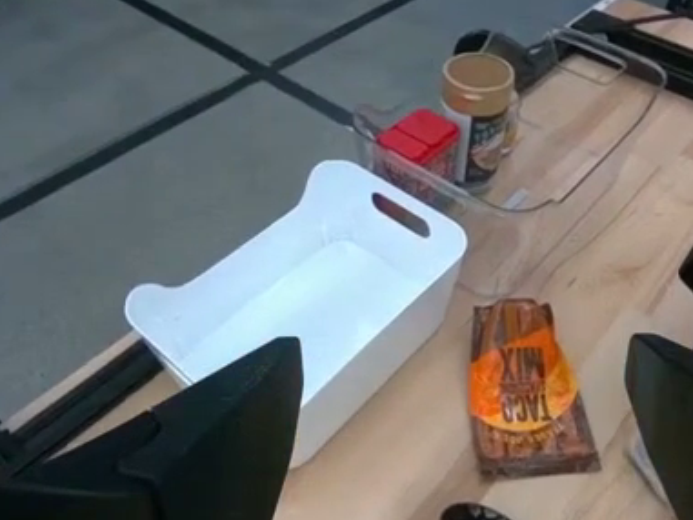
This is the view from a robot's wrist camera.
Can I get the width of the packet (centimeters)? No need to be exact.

8 centimeters

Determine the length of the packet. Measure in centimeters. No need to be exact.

12 centimeters

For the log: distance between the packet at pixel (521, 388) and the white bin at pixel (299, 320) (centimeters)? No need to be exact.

17 centimeters

